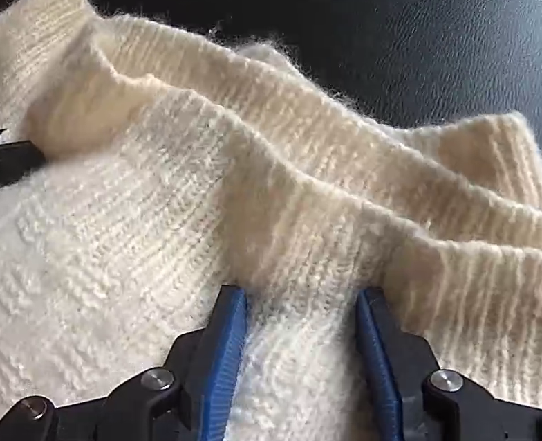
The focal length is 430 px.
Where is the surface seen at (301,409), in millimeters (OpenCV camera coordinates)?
(7, 47, 98)

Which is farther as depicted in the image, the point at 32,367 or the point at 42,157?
the point at 42,157

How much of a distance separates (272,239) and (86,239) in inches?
2.44

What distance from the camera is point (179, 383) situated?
79 mm

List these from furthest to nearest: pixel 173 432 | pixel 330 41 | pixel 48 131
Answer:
pixel 330 41 → pixel 48 131 → pixel 173 432

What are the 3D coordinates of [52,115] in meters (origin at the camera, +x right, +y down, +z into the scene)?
(-0.086, -0.039, 0.147)

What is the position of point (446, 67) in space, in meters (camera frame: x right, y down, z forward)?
(0.078, -0.068, 0.169)

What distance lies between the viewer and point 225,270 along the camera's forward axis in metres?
0.122

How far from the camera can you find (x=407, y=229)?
11.3cm

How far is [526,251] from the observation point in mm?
100

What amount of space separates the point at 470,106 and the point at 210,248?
0.120 m

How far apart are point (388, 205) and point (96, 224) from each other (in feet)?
0.305

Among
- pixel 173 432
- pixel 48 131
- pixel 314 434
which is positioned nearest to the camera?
pixel 173 432

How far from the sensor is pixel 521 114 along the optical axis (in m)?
0.152

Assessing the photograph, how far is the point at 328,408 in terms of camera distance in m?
0.097

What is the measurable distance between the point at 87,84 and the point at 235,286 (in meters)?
0.092

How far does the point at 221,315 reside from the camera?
0.105m

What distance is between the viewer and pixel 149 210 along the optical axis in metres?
0.132

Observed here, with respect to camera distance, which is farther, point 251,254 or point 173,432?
point 251,254

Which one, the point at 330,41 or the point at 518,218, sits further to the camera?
the point at 330,41

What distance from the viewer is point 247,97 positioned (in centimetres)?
13.5

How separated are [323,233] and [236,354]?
4.0cm

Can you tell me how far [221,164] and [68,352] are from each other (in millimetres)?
75
